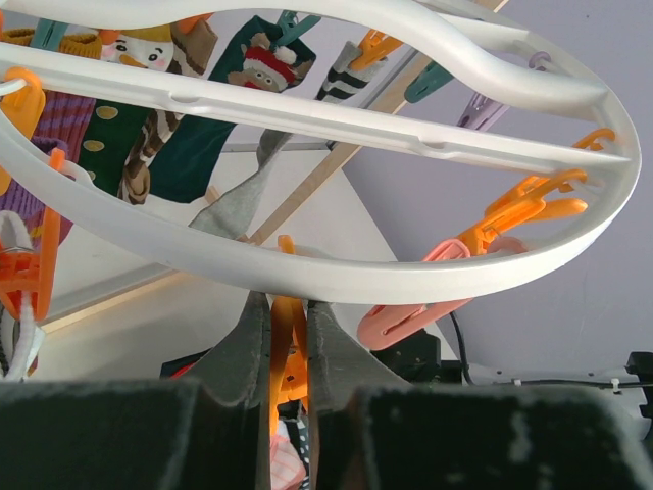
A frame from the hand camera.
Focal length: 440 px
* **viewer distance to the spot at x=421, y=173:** 102.9cm
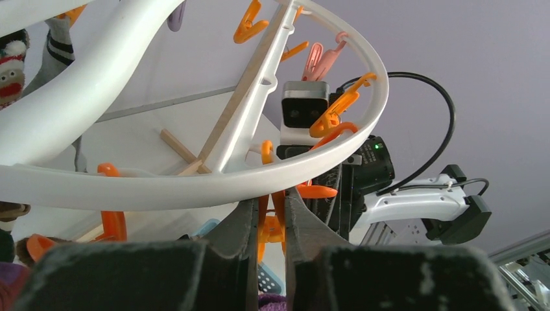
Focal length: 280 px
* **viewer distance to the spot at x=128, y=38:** 14.0cm
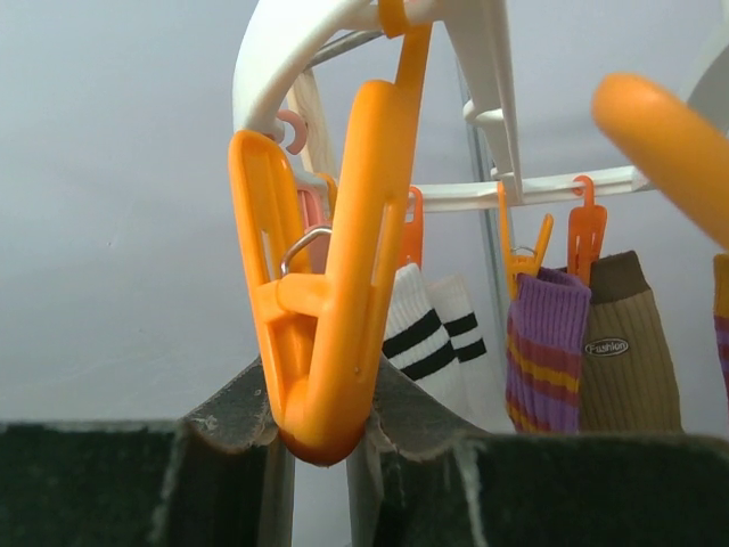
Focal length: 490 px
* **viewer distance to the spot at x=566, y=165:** 58.5cm
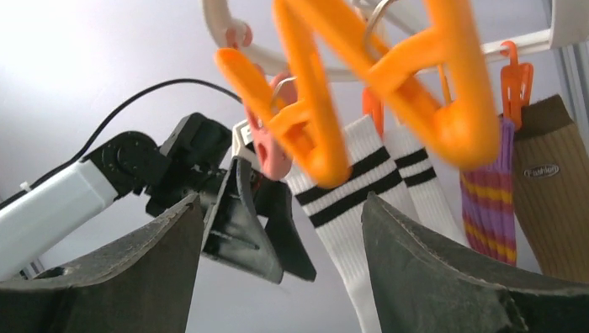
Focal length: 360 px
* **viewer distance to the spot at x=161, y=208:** 42.7cm
